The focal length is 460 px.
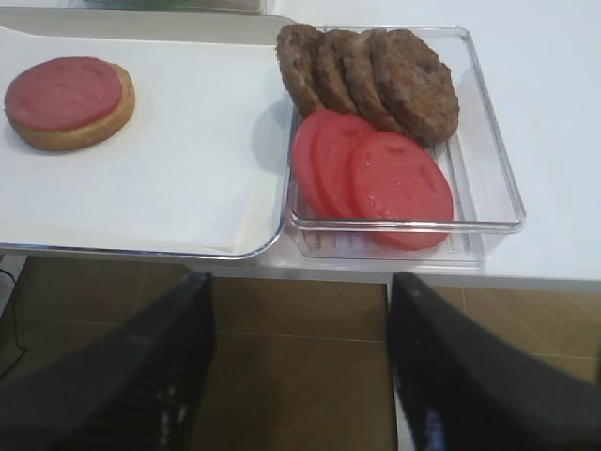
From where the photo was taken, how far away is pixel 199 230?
311mm

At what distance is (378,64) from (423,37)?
7.1cm

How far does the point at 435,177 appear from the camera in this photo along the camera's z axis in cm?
31.6

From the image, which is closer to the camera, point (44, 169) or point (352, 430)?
point (44, 169)

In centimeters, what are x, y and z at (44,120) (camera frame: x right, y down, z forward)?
(-18.9, -6.6, 33.9)

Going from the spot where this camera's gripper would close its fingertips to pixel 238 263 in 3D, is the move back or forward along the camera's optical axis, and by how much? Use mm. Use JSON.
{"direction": "forward", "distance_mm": 157}

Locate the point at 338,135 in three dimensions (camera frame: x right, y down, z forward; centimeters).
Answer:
(2.3, -4.8, 29.2)

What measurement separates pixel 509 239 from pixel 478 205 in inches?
1.23

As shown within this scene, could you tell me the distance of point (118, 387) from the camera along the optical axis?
0.064 meters

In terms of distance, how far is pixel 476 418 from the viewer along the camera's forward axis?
6.7 cm

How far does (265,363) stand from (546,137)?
0.880 metres

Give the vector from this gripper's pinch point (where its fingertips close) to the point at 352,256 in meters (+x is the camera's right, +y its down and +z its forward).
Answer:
(0.032, 0.004, 0.174)

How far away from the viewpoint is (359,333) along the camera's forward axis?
1.127 m

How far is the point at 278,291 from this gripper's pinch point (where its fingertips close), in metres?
1.092

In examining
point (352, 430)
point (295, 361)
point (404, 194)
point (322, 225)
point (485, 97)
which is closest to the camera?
point (322, 225)

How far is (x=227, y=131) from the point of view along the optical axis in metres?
0.366

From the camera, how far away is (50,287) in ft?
3.906

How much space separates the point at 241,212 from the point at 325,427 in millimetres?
840

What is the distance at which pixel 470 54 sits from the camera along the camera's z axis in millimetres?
364

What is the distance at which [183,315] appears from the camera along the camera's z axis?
0.095m

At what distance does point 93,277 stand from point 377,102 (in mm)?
1104

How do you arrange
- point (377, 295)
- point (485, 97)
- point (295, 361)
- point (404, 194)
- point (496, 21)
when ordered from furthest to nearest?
point (377, 295) > point (295, 361) > point (496, 21) > point (485, 97) > point (404, 194)

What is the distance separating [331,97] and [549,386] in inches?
10.58

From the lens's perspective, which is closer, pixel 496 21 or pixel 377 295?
pixel 496 21

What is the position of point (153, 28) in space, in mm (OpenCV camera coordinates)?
(-139, -170, 431)

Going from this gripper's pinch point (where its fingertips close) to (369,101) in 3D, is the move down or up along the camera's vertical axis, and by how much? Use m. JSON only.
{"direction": "up", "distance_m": 0.099}

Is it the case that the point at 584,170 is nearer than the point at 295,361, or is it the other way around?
the point at 584,170
